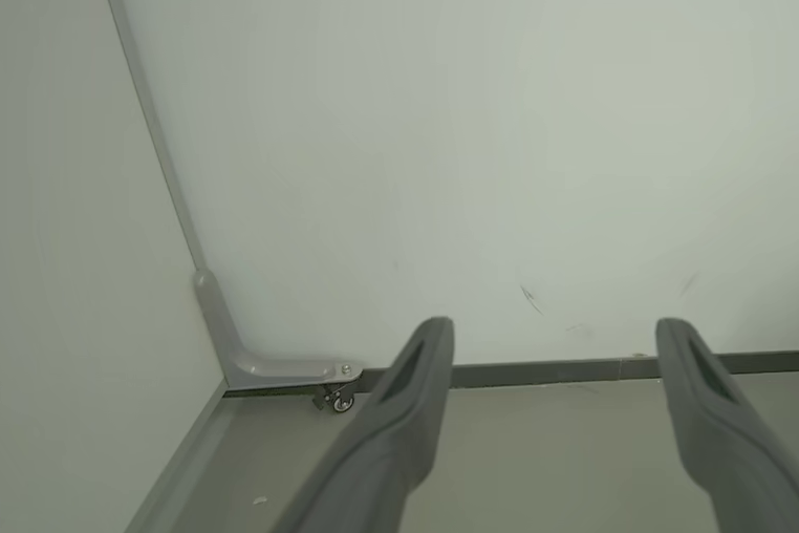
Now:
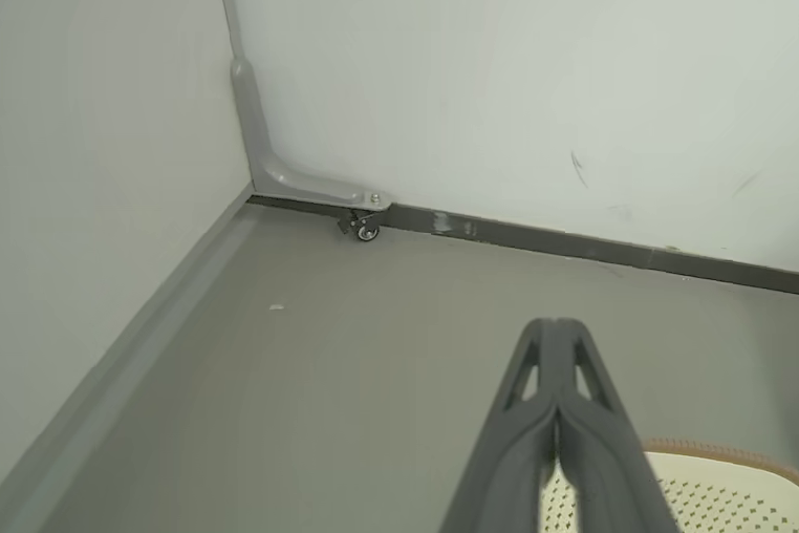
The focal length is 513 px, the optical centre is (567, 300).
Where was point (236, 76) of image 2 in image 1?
[200, 286]
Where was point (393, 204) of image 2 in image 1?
[364, 370]
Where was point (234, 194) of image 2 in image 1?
[208, 396]
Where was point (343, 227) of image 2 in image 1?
[318, 403]
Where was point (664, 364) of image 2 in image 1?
[655, 474]
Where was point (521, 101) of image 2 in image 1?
[467, 254]
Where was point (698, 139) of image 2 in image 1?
[635, 253]
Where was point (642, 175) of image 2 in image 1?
[593, 296]
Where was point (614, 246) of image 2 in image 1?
[584, 364]
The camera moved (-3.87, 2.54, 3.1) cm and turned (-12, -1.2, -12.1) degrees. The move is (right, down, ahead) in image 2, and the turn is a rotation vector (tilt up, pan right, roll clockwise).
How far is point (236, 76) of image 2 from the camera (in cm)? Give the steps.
Same point in image 1: (200, 286)
Lens distortion: too large to triangulate
Depth ≈ 71.2 cm
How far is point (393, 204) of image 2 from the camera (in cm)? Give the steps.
Same point in image 1: (364, 370)
Lens distortion: small
With the camera's turn undone = (364, 370) rotated by (12, 1.2, 12.1) degrees = (377, 220)
Disparity in x = 377 − 393 = -16 px
Pixels from centre = 377 − 567 = -190 px
Depth = (focal length × move right − pixels from centre × move ahead) ÷ disparity = (513 × (-3.87) − (-190) × 3.1) ÷ (-16) = (-1985.31 − (-589)) ÷ (-16) = -1396.31 ÷ (-16) = 87.3 cm
